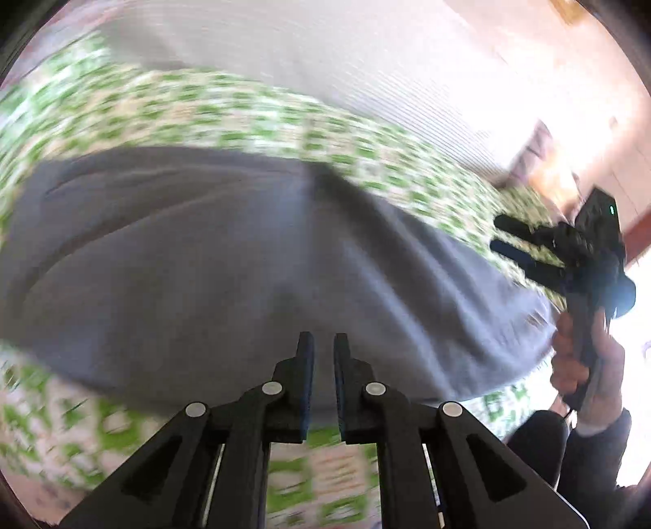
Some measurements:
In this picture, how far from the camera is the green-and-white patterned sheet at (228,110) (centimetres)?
It's roughly 28.3 cm from the lens.
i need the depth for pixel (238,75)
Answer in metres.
I'd estimate 0.337 m.
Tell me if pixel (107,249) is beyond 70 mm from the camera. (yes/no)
yes
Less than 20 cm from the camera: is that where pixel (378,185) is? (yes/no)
no
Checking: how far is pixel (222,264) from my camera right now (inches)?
That's 7.4 in.
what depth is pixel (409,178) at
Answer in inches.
14.6 in, roughly.
